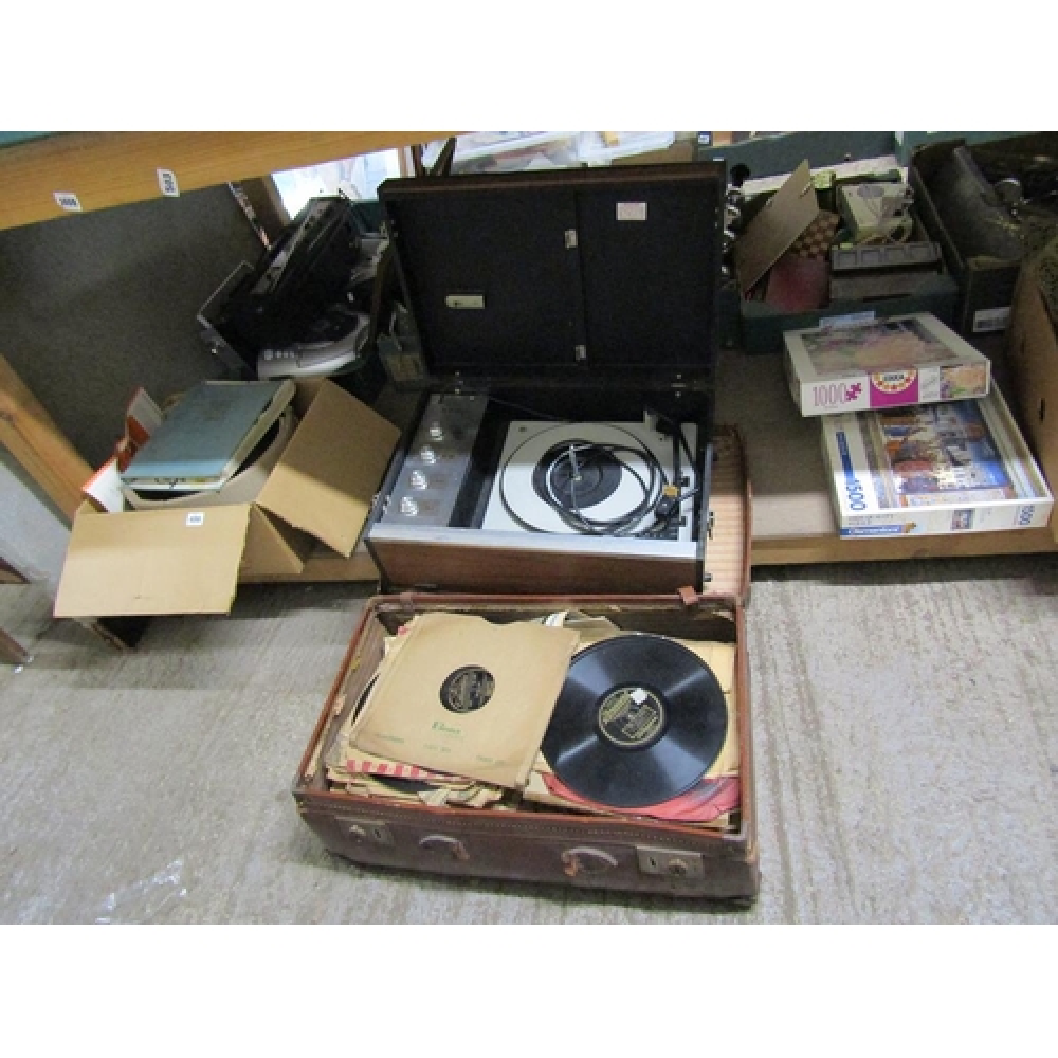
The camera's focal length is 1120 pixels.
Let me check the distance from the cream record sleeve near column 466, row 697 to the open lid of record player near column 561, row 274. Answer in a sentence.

The straight-line distance between the cream record sleeve near column 466, row 697 and the open lid of record player near column 561, row 274 is 0.62 metres.

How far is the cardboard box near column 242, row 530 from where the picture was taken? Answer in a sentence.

From the lens, the cardboard box near column 242, row 530 is about 1.66 metres away.

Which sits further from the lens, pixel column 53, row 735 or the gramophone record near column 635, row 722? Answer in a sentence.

Looking at the gramophone record near column 635, row 722 and pixel column 53, row 735, the one further back is pixel column 53, row 735.

